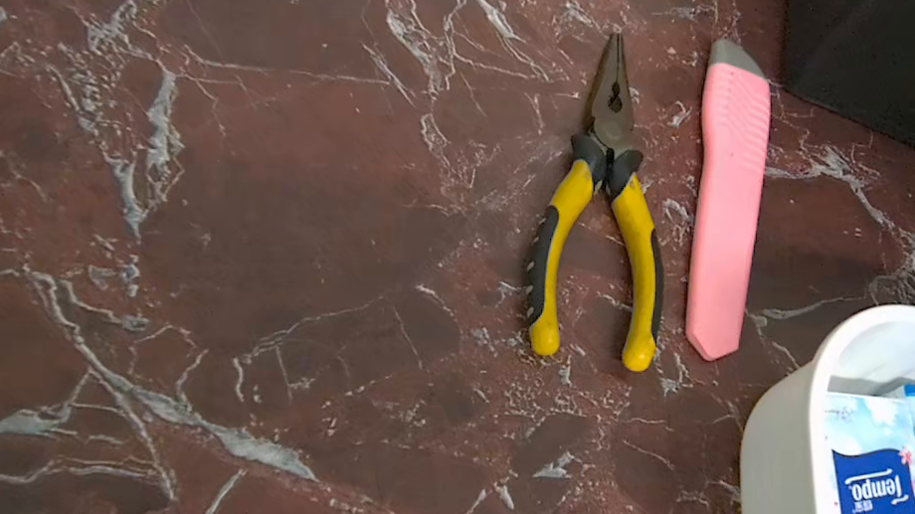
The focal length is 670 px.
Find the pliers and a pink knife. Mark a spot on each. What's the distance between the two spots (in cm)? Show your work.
Pliers: pixel (610, 156), depth: about 30.0 cm
Pink knife: pixel (735, 111), depth: about 32.4 cm
Gap across the image: about 6.9 cm
Depth gap = 32.4 - 30.0 = 2.4 cm
Total distance = sqrt(gap across the image^2 + depth gap^2) = sqrt(6.9^2 + 2.4^2) = 7.3 cm
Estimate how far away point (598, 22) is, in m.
0.341
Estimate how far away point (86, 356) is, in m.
0.224
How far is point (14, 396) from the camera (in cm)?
21.5
